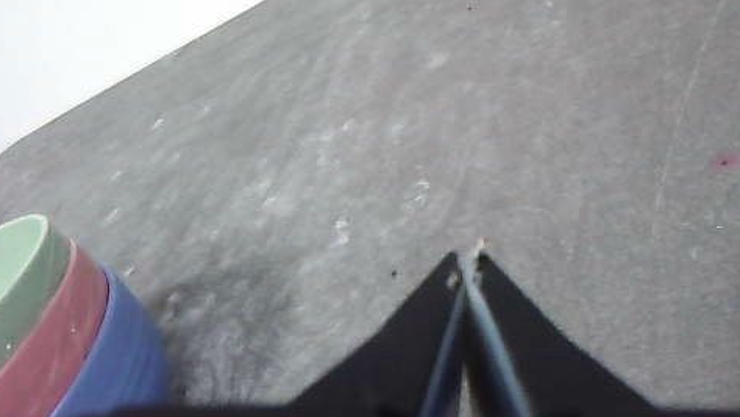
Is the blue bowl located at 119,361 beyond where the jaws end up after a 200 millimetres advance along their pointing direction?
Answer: No.
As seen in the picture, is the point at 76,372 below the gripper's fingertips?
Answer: Yes.
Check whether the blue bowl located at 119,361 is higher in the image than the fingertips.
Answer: No.
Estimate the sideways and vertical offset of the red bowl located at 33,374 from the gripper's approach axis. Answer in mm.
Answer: Left by 157 millimetres; down by 102 millimetres.
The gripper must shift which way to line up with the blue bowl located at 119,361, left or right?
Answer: Left.
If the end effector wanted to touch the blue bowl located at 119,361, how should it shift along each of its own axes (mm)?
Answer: Left by 141 millimetres; down by 118 millimetres; forward by 120 millimetres.
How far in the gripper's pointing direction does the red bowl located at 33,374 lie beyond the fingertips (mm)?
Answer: 93 millimetres.
